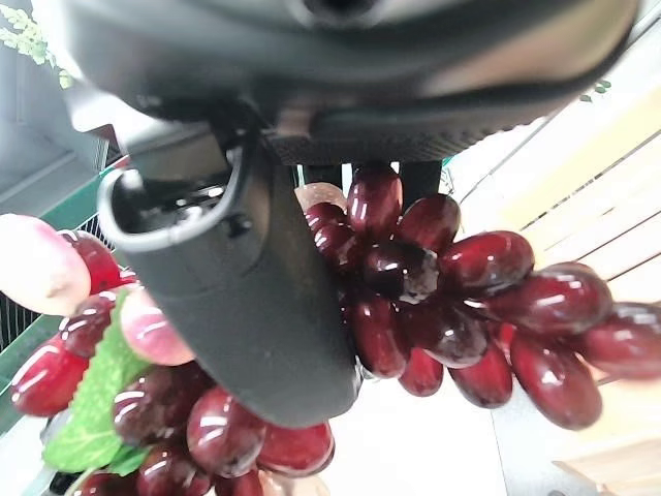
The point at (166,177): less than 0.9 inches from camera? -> No.
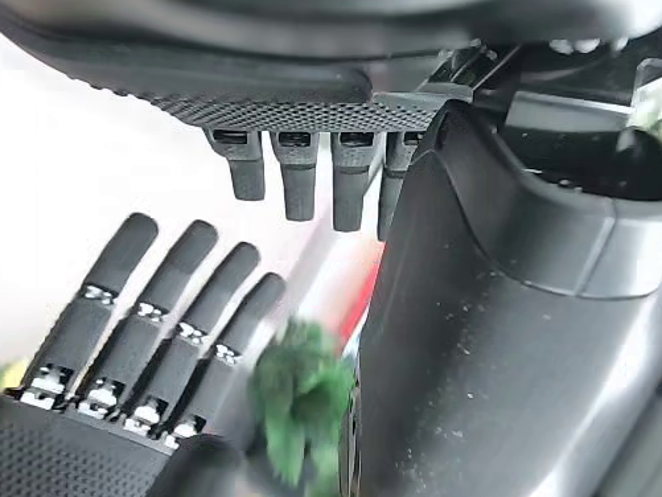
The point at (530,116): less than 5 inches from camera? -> Yes.
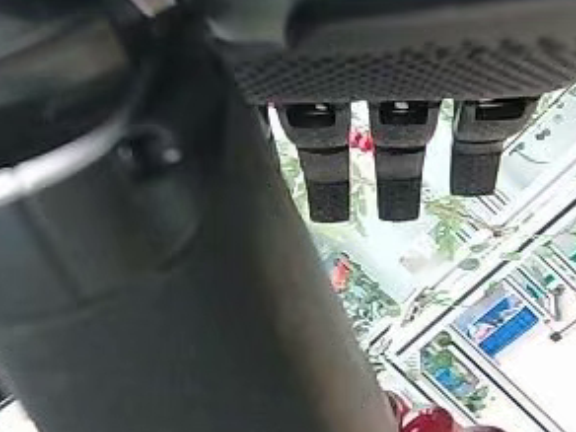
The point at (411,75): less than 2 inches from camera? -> No.
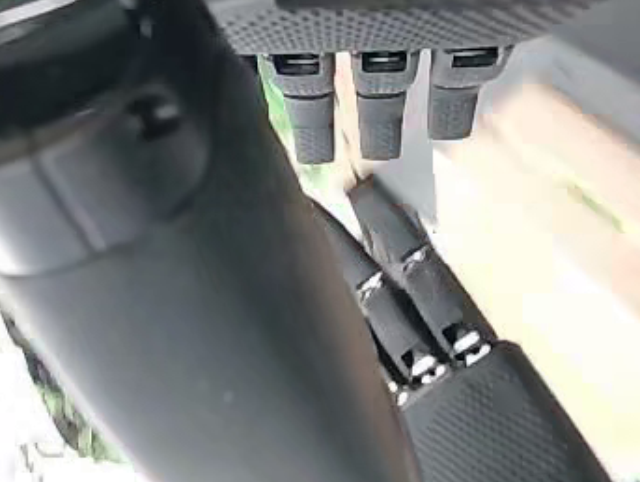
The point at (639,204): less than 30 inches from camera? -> Yes.
